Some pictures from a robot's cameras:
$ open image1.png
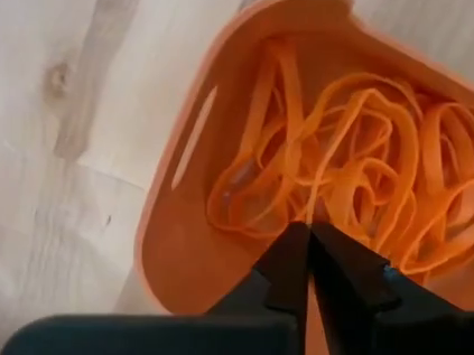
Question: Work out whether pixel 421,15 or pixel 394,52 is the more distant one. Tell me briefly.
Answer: Farther: pixel 421,15

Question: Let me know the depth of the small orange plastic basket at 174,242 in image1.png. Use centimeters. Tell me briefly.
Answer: About 12.4 cm from the camera.

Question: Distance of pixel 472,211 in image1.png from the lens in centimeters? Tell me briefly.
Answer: Approximately 13.3 cm.

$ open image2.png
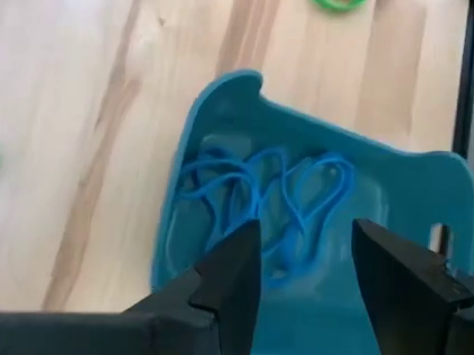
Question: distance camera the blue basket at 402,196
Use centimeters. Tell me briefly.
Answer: Estimated at 20.9 cm.

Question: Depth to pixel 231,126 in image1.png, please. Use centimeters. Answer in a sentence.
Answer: The camera is 14.1 cm from pixel 231,126 in image1.png.

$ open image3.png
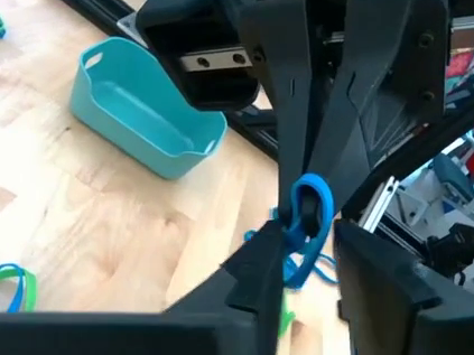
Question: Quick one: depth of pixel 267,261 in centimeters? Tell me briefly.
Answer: Approximately 7.7 cm.

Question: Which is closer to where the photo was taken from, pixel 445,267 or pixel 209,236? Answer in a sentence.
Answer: It's pixel 209,236.

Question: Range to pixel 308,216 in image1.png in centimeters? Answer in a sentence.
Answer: The camera is 12.9 cm from pixel 308,216 in image1.png.

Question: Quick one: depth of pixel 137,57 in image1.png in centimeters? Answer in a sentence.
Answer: That's 14.3 cm.

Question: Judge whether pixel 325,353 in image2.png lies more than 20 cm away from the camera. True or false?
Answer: False.

